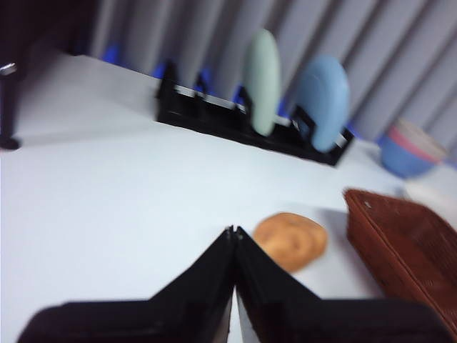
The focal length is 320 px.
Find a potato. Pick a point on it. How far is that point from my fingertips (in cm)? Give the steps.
Where the fingertips would meet: at (233, 237), depth ≈ 13.3 cm
Potato: at (290, 241), depth ≈ 33.5 cm
Forward = object depth − fingertip depth = 33.5 − 13.3 = 20.2 cm
Right of the fingertips ≈ 5.9 cm
Down from the fingertips ≈ 4.5 cm
Total distance = √(forward² + right² + down²) = √(20.2² + 5.9² + 4.5²) = 21.5 cm
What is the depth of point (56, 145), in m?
0.409
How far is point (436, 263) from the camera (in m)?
0.493
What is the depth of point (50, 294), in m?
0.257
